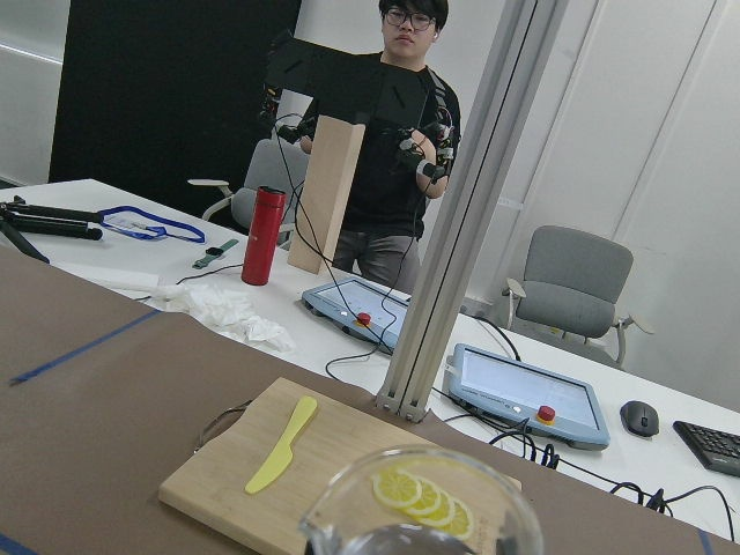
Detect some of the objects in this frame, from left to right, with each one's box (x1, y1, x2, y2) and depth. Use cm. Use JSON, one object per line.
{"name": "black tripod", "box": [0, 195, 102, 264], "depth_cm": 114.0}
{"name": "white crumpled plastic bag", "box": [147, 284, 295, 353], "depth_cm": 103.6}
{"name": "wooden cutting board", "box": [158, 378, 432, 555], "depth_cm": 50.3}
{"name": "green wristwatch", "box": [192, 239, 238, 269], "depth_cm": 133.8}
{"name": "red bottle", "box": [242, 186, 286, 286], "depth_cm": 117.0}
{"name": "yellow knife", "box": [245, 395, 318, 494], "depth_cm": 56.2}
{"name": "blue tablet device", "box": [302, 278, 408, 353], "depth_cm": 119.5}
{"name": "blue tablet device", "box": [444, 343, 609, 450], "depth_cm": 101.4}
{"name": "gray office chair", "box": [503, 225, 654, 369], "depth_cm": 229.8}
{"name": "black computer mouse", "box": [620, 400, 659, 437], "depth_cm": 106.3}
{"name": "black keyboard", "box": [673, 421, 740, 476], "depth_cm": 104.3}

